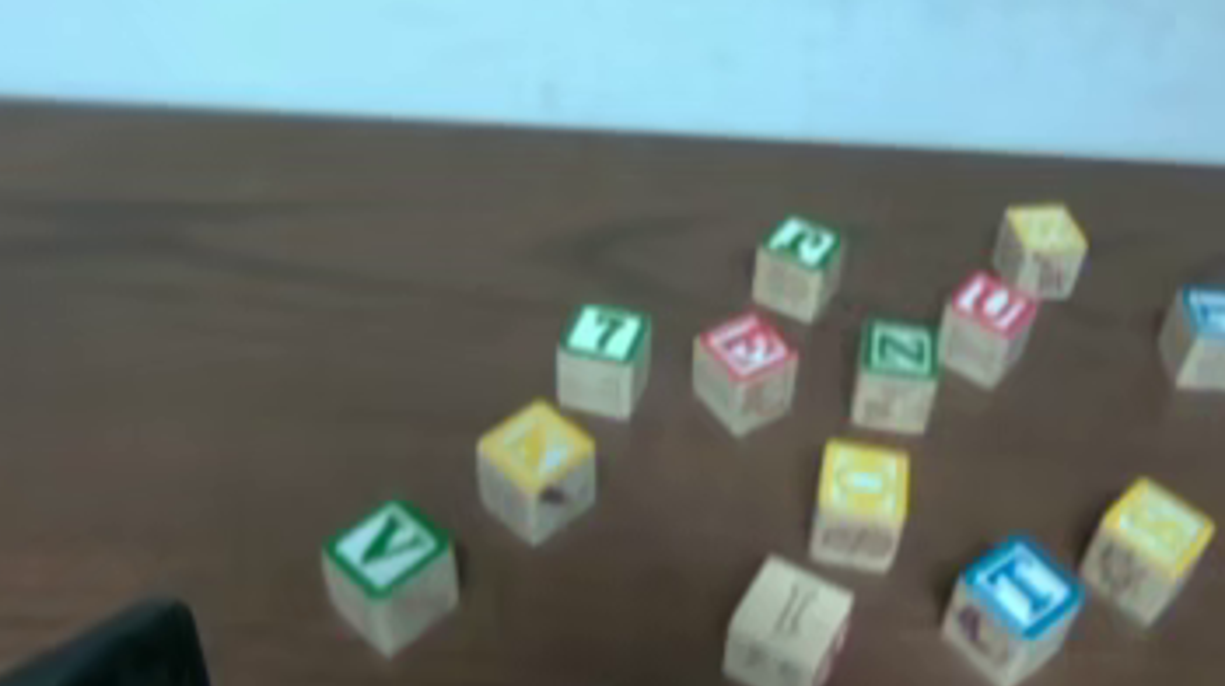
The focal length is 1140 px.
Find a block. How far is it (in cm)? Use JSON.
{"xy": [792, 614], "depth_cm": 35.1}
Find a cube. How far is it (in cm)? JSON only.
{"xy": [390, 561], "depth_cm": 35.4}
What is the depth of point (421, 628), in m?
0.37
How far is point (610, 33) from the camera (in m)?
0.57
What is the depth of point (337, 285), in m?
0.49
